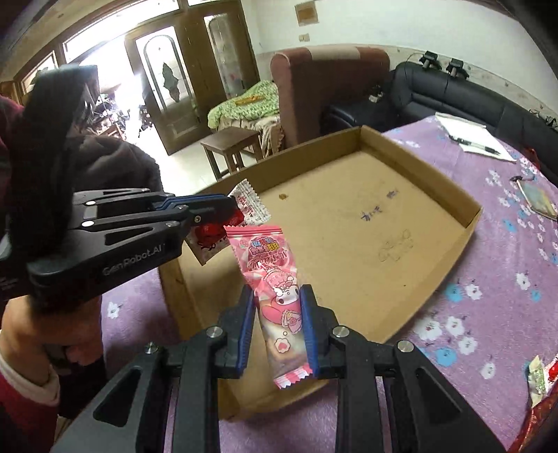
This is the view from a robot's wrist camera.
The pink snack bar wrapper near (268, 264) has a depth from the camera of 12.3 centimeters.
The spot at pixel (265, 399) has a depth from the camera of 11.7 centimeters.
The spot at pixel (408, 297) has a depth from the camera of 14.8 centimeters.
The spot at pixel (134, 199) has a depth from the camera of 12.8 centimeters.
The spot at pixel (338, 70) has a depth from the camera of 98.9 centimeters.
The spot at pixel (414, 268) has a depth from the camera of 16.5 centimeters.
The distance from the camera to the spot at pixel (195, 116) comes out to 246.9 centimeters.
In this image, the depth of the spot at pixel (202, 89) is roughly 227.4 centimeters.
